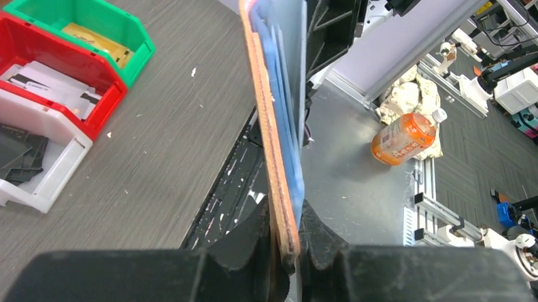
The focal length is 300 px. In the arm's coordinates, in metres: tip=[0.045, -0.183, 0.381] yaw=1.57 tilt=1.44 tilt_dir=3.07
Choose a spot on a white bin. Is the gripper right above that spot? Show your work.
White bin: pixel (24, 115)
Going straight down, the gripper lands at: (165, 293)
Error right in the picture ≈ -0.233 m
Error up in the picture ≈ 0.199 m
Picture right, in the arm's axes = (cos(yaw), sin(yaw)) = (cos(1.57), sin(1.57)) = (0.001, 1.000)
Picture up, in the arm's axes = (-sin(yaw), cos(yaw)) = (-1.000, 0.001)
Move = error right * picture right + error up * picture up = -0.233 * (0.001, 1.000) + 0.199 * (-1.000, 0.001) = (-0.199, -0.233) m
Goal = tip + move = (0.045, -0.183) + (-0.199, -0.233) = (-0.154, -0.416) m
Length of the move = sqrt((-0.199)^2 + (-0.233)^2) = 0.306 m
Lined up (within 0.02 m)? 0.306 >= 0.02, so no
